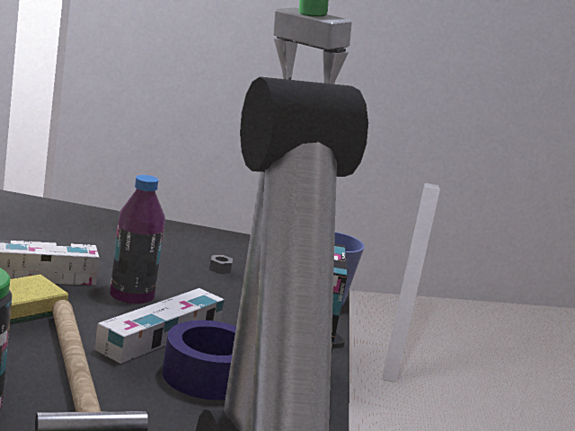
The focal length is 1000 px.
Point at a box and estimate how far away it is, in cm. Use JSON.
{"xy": [154, 324], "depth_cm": 121.6}
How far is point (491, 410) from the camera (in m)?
3.282
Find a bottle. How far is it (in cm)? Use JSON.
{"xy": [138, 244], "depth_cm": 132.5}
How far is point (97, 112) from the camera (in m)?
3.634
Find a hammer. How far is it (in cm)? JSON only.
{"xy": [83, 387], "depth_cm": 106.7}
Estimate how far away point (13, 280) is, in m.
1.289
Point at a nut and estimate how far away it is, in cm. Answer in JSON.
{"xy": [221, 264], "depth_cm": 150.0}
